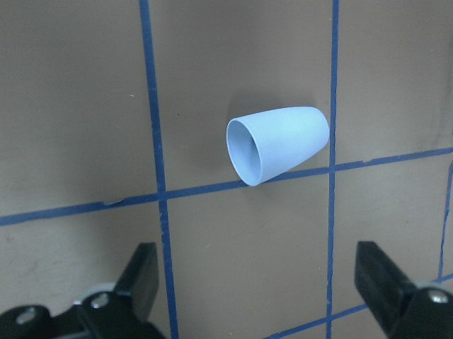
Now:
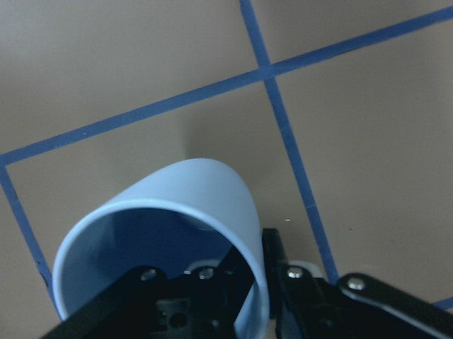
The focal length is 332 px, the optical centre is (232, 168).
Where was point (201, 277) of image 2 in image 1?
on the gripper
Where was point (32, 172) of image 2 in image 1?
out of view
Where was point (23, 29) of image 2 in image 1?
out of view
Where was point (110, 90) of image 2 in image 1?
out of view
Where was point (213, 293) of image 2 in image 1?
on the gripper
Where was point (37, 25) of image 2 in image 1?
out of view
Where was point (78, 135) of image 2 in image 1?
out of view
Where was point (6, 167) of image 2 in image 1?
out of view
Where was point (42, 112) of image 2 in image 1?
out of view
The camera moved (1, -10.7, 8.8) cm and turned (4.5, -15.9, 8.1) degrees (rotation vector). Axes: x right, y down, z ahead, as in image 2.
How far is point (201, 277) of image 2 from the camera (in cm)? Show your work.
Same point in image 1: it moves with the camera, so can't triangulate
Depth by eye ≈ 11.2 cm
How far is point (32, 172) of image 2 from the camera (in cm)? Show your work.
Same point in image 1: out of view, so can't triangulate
Depth by eye ≈ 27.3 cm
